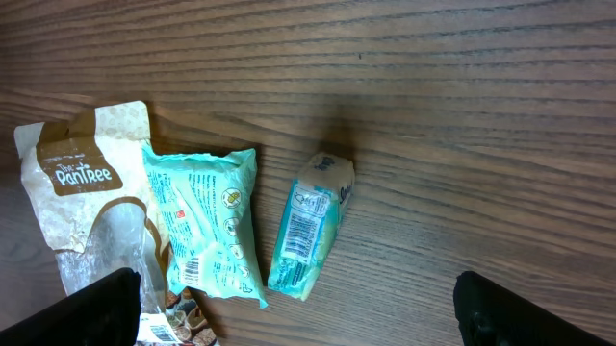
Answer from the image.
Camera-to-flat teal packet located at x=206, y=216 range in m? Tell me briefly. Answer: I'd estimate 0.206 m.
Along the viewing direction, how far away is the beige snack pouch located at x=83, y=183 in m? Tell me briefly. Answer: Roughly 0.252 m.
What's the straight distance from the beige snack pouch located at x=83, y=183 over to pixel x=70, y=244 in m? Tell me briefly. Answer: They're about 0.057 m apart.
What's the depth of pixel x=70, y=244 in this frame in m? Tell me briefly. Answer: 0.263 m from the camera.
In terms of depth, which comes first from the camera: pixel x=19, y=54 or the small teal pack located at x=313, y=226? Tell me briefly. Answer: I'd say the small teal pack located at x=313, y=226.
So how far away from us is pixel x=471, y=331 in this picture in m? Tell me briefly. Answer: Depth: 0.086 m.
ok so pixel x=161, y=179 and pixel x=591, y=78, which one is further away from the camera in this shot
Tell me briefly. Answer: That would be pixel x=161, y=179.
